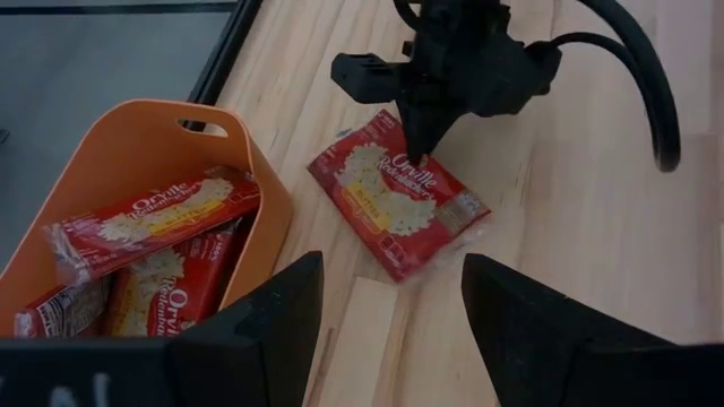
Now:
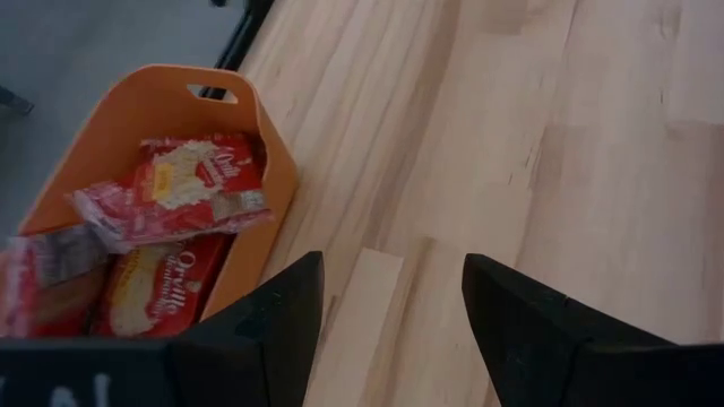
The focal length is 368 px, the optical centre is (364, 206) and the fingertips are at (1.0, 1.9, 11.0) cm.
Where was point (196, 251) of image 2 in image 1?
[187, 288]
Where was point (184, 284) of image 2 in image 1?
[178, 324]
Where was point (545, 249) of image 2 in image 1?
[540, 267]
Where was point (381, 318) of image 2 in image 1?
[380, 350]
